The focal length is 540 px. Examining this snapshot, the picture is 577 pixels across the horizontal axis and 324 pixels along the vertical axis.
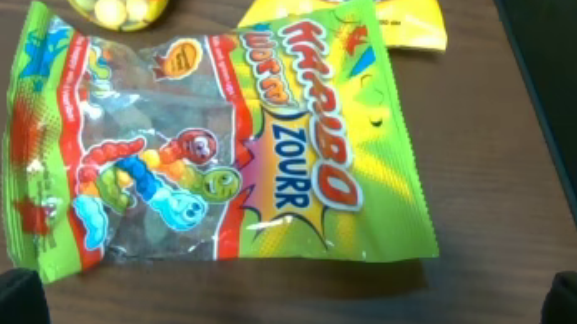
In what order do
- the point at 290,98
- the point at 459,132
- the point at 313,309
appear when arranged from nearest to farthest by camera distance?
the point at 313,309
the point at 290,98
the point at 459,132

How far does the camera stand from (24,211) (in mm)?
207

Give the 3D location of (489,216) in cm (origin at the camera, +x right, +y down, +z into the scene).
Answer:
(9.1, 2.4, 24.7)

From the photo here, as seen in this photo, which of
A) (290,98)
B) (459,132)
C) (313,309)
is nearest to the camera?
(313,309)

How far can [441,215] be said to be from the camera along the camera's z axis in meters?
0.246

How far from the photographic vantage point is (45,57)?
24.6 cm

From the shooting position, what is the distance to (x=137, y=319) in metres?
0.215

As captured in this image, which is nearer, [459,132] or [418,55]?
[459,132]

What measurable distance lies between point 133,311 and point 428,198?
0.444 feet

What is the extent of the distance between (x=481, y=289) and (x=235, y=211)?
0.349 feet

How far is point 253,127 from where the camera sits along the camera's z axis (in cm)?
23.5

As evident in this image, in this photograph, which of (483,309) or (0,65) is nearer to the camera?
(483,309)

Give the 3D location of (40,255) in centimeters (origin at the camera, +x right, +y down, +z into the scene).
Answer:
(-9.1, 3.4, 20.2)

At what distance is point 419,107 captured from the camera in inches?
11.05

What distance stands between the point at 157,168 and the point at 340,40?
114 mm

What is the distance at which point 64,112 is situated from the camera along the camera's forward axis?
232 mm

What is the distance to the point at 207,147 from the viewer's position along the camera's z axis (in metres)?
0.232

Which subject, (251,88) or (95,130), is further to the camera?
(251,88)

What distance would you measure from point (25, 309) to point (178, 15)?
24.5 centimetres

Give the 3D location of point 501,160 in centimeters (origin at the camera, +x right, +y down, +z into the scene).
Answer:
(10.4, -0.1, 26.5)

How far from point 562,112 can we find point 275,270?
6.13 inches

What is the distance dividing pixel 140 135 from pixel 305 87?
3.02 inches

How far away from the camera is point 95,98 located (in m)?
0.237
